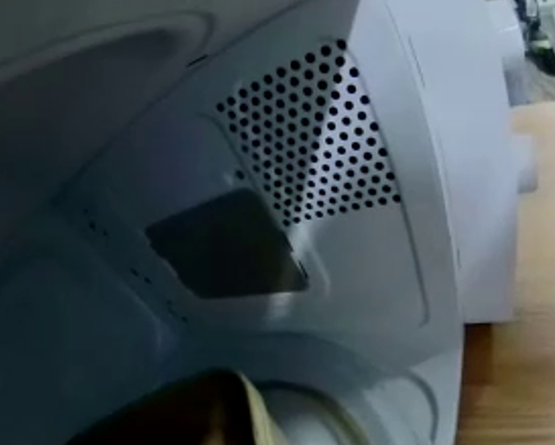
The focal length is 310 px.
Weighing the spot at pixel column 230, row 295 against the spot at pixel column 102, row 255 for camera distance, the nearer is the spot at pixel column 230, row 295.
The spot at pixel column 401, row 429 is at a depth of 12.1 centimetres.
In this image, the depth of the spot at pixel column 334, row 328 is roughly 17.4 centimetres.
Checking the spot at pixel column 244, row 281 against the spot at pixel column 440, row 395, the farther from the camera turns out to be the spot at pixel column 244, row 281.
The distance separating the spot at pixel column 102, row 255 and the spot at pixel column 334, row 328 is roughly 20.0 centimetres.
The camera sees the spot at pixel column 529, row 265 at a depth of 21.9 centimetres.
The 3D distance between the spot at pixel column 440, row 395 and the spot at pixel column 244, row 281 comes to 13.1 centimetres.
